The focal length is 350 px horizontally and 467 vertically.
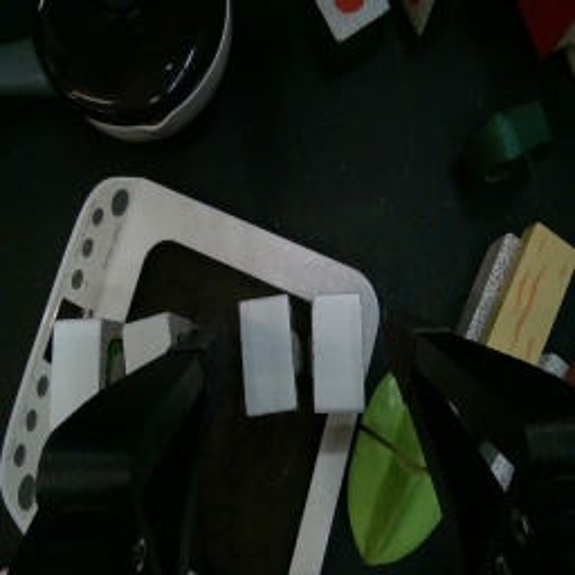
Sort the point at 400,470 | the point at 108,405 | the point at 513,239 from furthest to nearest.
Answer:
1. the point at 513,239
2. the point at 400,470
3. the point at 108,405

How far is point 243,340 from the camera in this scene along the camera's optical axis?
0.149 metres

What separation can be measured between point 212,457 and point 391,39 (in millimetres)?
234

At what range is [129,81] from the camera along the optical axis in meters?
0.208

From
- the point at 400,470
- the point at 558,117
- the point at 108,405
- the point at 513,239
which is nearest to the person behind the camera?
the point at 108,405

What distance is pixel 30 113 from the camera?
0.796 ft

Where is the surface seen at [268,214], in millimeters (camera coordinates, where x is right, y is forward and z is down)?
(-14, 225, -34)

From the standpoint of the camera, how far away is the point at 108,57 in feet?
0.681

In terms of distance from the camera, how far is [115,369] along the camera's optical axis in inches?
6.47

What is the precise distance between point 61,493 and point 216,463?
0.121m

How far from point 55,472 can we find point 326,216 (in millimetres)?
180

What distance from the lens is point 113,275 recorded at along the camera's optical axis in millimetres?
199

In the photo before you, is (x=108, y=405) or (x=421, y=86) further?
(x=421, y=86)

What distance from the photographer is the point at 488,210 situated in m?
0.221

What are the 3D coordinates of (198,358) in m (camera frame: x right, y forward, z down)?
(-0.028, 0.110, 0.017)

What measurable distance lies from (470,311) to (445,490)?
0.380ft

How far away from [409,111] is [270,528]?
0.209 m

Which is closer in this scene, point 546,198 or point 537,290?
point 537,290

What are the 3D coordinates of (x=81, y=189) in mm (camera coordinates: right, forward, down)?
(-138, 232, -48)

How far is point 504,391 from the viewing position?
8.0cm

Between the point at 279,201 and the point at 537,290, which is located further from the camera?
the point at 279,201

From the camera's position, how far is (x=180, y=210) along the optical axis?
20.4 cm

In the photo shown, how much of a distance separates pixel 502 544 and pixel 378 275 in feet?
0.475
